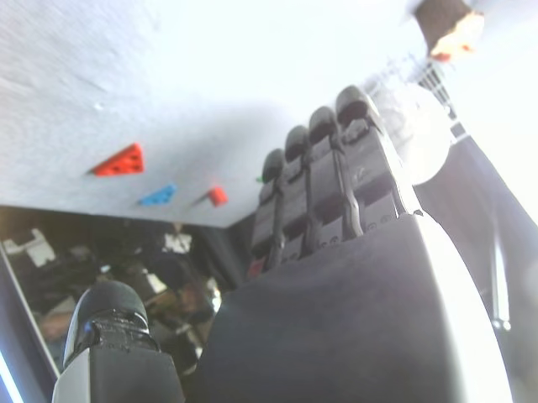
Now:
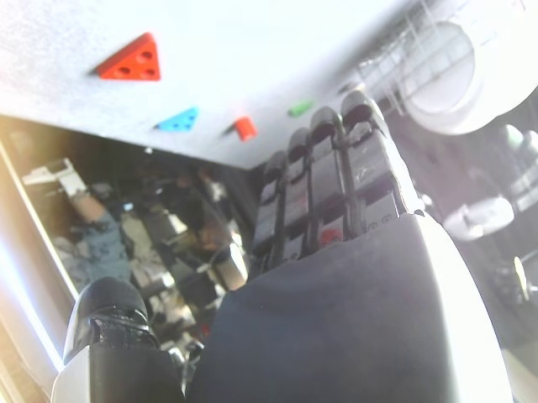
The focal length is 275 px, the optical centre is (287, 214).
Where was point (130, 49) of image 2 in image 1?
[120, 154]
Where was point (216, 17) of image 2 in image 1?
[187, 127]
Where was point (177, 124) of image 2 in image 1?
[157, 199]
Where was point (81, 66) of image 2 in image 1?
[81, 169]
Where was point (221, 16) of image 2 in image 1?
[191, 126]
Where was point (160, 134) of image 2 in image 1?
[142, 208]
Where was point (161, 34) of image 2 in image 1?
[146, 141]
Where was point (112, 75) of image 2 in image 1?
[105, 173]
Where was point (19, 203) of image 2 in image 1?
[4, 274]
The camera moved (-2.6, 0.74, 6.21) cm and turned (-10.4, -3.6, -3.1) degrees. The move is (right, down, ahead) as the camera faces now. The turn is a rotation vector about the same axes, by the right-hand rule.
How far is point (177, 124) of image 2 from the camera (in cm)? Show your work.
In image 1: (157, 199)
Lens distortion: small
With the camera's turn undone = (157, 199) rotated by (10.4, 3.6, 3.1) degrees = (177, 142)
Parallax in y = 142 - 124 = 18 px
Pixels from centre = 142 - 214 = -72 px
Depth = (focal length · move down - pixels from centre · move ahead) / parallax = (275 · 0.74 - (-72) · 6.21) / 18 = (203.5 - (-447.12)) / 18 = 650.62 / 18 = 36.1 cm
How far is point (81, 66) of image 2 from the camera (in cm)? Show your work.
In image 1: (81, 169)
Lens distortion: small
With the camera's turn undone = (81, 169) rotated by (10.4, 3.6, 3.1) degrees = (101, 108)
Parallax in y = 108 - 66 = 42 px
Pixels from centre = 108 - 214 = -106 px
Depth = (focal length · move down - pixels from centre · move ahead) / parallax = (275 · 0.74 - (-106) · 6.21) / 42 = (203.5 - (-658.26)) / 42 = 861.76 / 42 = 20.5 cm
